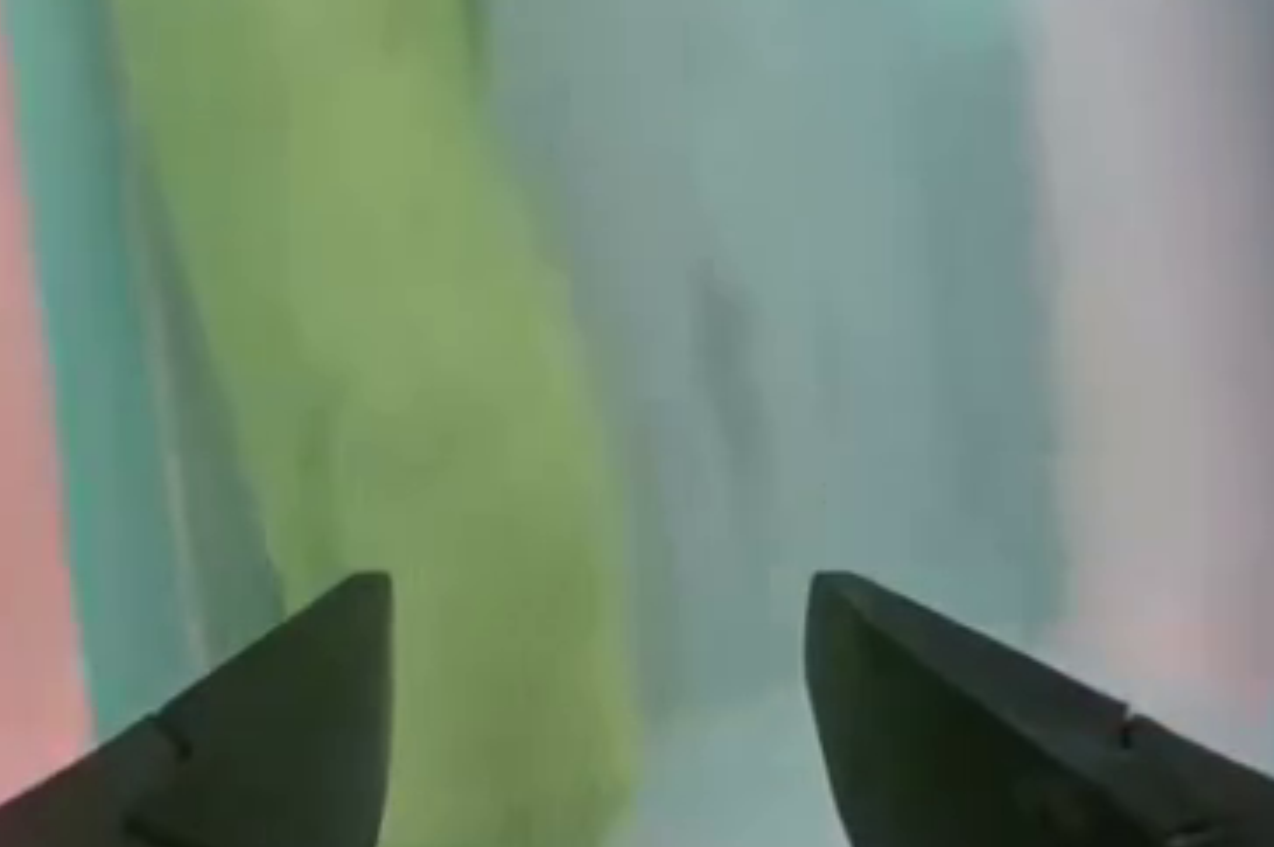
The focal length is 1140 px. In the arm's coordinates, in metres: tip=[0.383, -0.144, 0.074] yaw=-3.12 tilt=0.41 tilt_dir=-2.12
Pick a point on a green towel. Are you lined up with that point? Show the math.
Green towel: pixel (376, 288)
Where the gripper would land: (437, 517)
Error right in the image ≈ -0.012 m
Error up in the image ≈ 0.036 m
Image right, in the arm's axes = (cos(yaw), sin(yaw)) = (cos(-3.12), sin(-3.12)) = (-1.000, -0.022)
Image up, in the arm's axes = (-sin(yaw), cos(yaw)) = (0.022, -1.000)
Move = error right × image right + error up × image up = -0.012 × (-1.000, -0.022) + 0.036 × (0.022, -1.000) = (0.013, -0.036) m
New position = tip + move = (0.383, -0.144) + (0.013, -0.036) = (0.396, -0.180) m
Distance to move = √(0.013² + (-0.036)²) = 0.038 m
Lined up (within 0.02 m)? 0.038 ≥ 0.02, so no
